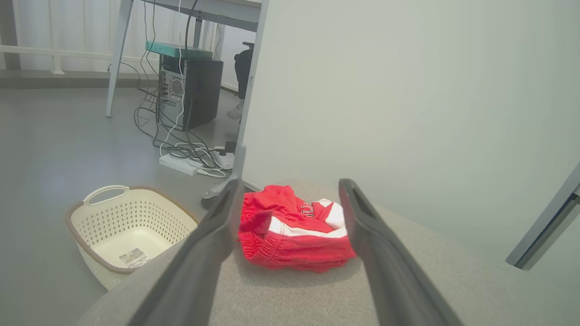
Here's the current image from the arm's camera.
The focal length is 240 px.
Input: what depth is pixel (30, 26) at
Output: approx. 154.8 cm
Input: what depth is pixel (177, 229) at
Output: approx. 71.1 cm
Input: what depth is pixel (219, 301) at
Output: approx. 23.4 cm
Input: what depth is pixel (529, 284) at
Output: approx. 35.6 cm
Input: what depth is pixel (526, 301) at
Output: approx. 31.4 cm
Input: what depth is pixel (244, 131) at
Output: approx. 96.9 cm
